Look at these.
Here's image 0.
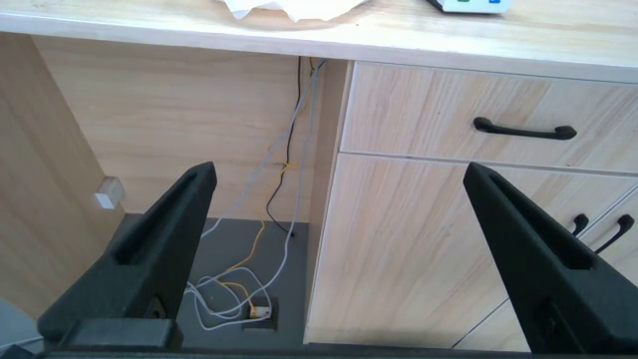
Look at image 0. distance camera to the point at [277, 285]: 45.6 in
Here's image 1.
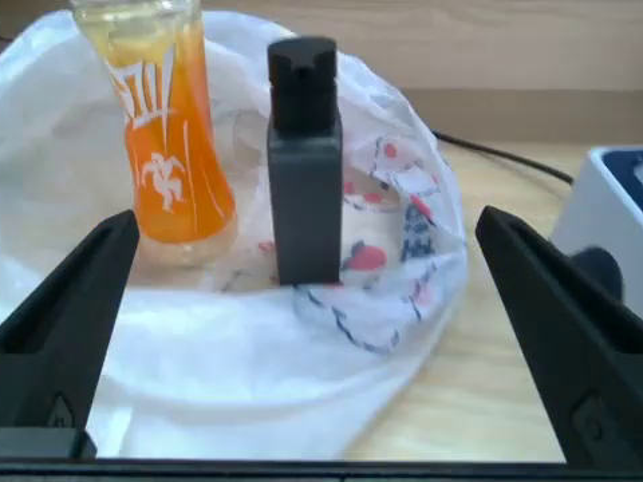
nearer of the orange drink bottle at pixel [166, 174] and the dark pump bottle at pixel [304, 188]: the dark pump bottle
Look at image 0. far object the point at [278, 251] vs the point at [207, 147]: the point at [278, 251]
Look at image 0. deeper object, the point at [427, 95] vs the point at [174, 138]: the point at [174, 138]
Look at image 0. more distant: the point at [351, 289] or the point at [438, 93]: the point at [351, 289]
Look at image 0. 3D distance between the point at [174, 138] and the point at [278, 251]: 20.7 in
